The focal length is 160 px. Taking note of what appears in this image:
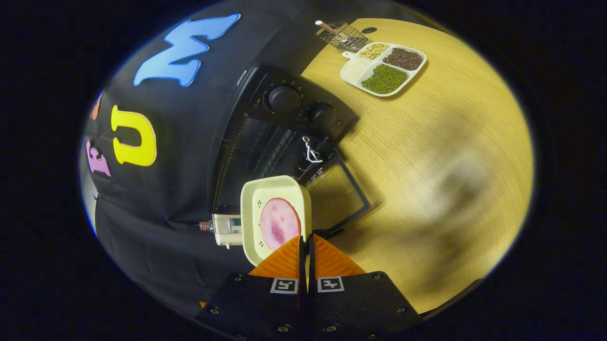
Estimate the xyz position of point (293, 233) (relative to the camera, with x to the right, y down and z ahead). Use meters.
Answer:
(-0.012, 0.073, 0.150)

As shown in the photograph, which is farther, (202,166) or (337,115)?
(202,166)

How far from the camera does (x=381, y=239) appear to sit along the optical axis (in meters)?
0.179

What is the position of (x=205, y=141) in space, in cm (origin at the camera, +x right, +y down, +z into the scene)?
(-42.3, -15.5, 52.6)

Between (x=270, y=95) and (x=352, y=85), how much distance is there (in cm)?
19.1

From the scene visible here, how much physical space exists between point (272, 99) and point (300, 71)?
358mm

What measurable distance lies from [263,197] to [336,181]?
0.107m

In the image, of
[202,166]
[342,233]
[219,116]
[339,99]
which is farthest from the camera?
[202,166]

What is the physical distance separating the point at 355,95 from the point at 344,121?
0.263ft

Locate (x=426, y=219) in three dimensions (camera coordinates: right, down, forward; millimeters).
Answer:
(149, 64, 136)

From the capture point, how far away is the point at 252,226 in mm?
220

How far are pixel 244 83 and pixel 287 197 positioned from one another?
0.155 meters

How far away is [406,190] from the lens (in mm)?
165

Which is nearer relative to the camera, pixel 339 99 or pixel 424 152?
pixel 424 152

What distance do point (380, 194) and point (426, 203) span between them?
0.231 feet

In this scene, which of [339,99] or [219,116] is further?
[219,116]

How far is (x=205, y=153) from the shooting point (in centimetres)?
59.0

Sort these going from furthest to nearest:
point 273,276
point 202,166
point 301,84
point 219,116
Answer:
point 202,166, point 219,116, point 301,84, point 273,276

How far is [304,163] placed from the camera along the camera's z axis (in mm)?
242

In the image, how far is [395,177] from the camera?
0.180 m

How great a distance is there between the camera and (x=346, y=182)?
196 mm

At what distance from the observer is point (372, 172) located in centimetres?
21.0

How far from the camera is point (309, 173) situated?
246 millimetres
